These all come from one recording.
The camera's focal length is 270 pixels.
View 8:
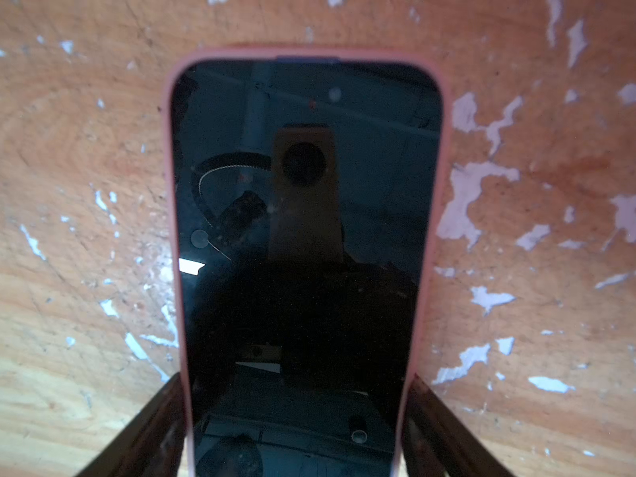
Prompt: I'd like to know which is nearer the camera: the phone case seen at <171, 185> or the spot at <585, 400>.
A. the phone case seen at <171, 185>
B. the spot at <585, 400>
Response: A

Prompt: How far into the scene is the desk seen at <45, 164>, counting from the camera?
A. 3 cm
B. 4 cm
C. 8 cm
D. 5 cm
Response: C

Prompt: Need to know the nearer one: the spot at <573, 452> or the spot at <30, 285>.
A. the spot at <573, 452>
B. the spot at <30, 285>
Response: B

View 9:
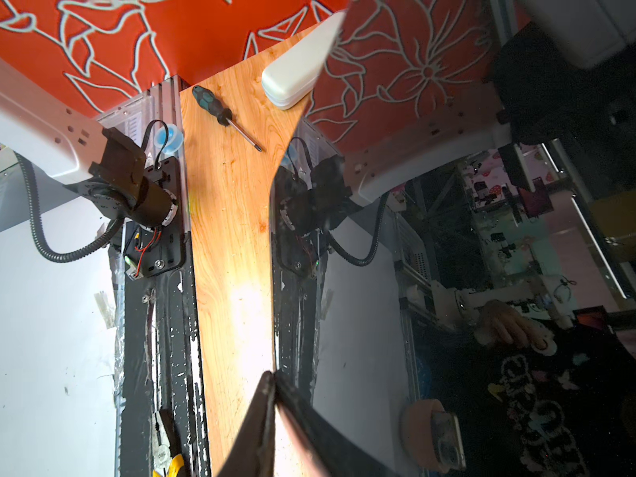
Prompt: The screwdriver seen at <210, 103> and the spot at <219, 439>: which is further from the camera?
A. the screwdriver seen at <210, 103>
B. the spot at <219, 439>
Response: A

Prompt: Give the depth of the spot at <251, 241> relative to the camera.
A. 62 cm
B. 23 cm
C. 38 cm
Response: C

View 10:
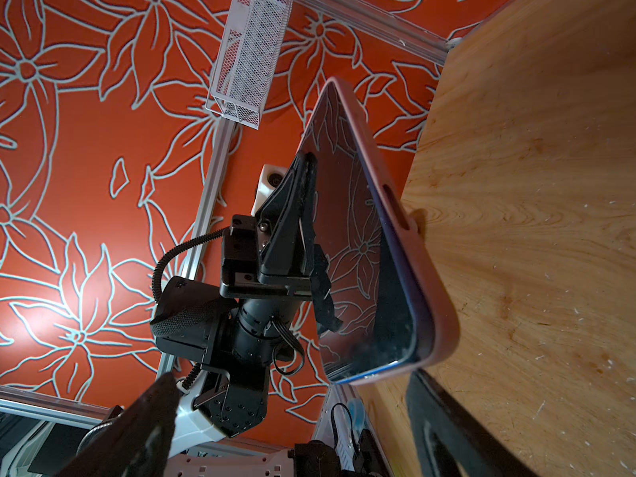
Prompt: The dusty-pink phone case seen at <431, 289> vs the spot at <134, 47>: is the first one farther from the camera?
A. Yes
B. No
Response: B

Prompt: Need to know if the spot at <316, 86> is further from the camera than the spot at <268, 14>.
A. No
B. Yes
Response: B

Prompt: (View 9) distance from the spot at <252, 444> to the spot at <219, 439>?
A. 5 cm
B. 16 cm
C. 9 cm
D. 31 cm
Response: D

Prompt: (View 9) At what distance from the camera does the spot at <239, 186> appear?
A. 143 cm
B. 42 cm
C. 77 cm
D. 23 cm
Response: B

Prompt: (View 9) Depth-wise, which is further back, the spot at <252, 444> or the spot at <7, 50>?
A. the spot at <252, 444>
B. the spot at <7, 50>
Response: B

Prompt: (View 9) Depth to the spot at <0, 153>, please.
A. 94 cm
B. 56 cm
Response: B

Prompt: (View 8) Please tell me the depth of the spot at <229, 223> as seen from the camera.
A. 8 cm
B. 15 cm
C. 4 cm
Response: A

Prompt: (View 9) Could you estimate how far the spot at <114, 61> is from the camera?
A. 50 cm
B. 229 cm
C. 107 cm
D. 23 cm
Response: A

